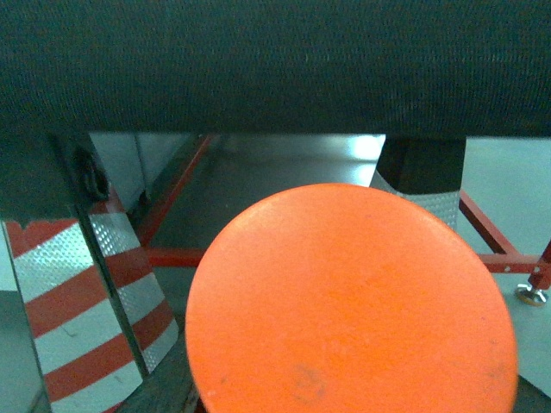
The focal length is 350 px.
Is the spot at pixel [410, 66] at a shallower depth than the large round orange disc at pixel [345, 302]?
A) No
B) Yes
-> A
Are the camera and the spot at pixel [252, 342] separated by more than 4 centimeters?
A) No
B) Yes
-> B
